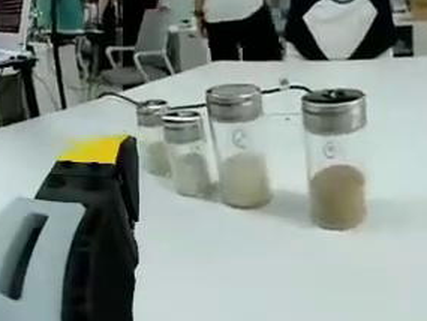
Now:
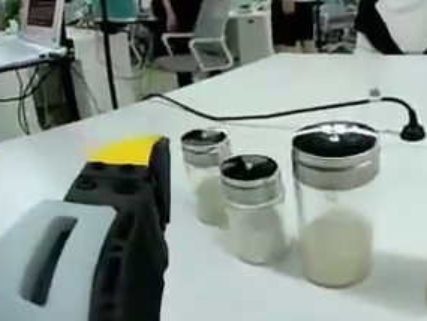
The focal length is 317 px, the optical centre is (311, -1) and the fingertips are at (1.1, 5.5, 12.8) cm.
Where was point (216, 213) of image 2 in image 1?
[164, 167]
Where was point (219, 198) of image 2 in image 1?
[167, 153]
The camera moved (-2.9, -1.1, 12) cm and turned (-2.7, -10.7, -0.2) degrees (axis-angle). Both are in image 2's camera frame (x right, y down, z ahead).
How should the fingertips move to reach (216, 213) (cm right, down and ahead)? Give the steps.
Match in image 1: (164, 167)
Lens distortion: too large to triangulate
Depth ≈ 23.2 cm
Right of the camera ≈ -8.7 cm
Down from the camera ≈ 19.6 cm
Offset = (right, down, depth) - fingertips = (-8.7, 19.6, 23.2) - (1.1, 5.5, 12.8) = (-9.8, 14.1, 10.4) cm
Is that point where the fingertips would close? no
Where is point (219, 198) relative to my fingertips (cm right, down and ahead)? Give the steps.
Match in image 1: (167, 153)
Lens distortion: too large to triangulate
Depth ≈ 23.2 cm
Right of the camera ≈ -8.1 cm
Down from the camera ≈ 17.7 cm
Offset = (right, down, depth) - fingertips = (-8.1, 17.7, 23.2) - (1.1, 5.5, 12.8) = (-9.2, 12.2, 10.4) cm
Is that point where the fingertips would close? no
